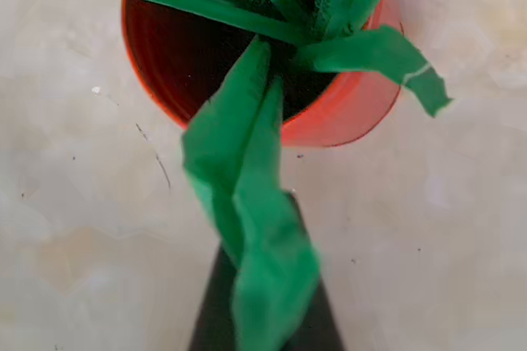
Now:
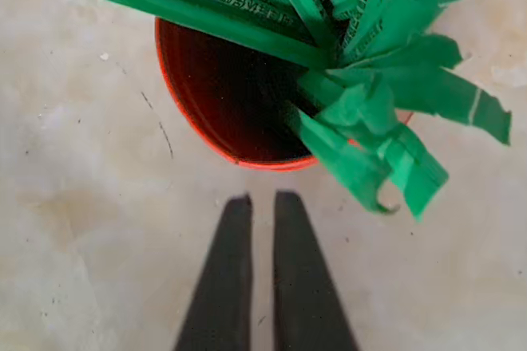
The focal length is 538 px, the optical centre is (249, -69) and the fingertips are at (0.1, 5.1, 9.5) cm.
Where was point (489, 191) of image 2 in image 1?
[496, 199]
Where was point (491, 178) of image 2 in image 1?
[497, 185]
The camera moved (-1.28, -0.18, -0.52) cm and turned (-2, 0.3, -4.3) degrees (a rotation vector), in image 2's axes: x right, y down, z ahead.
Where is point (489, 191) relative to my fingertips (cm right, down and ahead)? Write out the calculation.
Same point in image 1: (496, 199)
Lens distortion: small, but non-square pixels can throw off triangulation
Depth by eye ≈ 30.0 cm
Right of the camera ≈ 13.3 cm
Down from the camera ≈ 13.5 cm
From the fingertips = (right, down, depth) - fingertips = (13.3, 13.5, 30.0) - (0.1, 5.1, 9.5) = (13.2, 8.4, 20.5) cm
Is that point where the fingertips would close? no
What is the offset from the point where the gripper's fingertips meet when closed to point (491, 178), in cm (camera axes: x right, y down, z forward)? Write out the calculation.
Same point in image 1: (497, 185)
Lens distortion: small, but non-square pixels can throw off triangulation
Depth by eye ≈ 30.2 cm
Right of the camera ≈ 13.6 cm
Down from the camera ≈ 12.9 cm
From the fingertips = (right, down, depth) - fingertips = (13.6, 12.9, 30.2) - (0.1, 5.1, 9.5) = (13.5, 7.8, 20.7) cm
Is that point where the fingertips would close? no
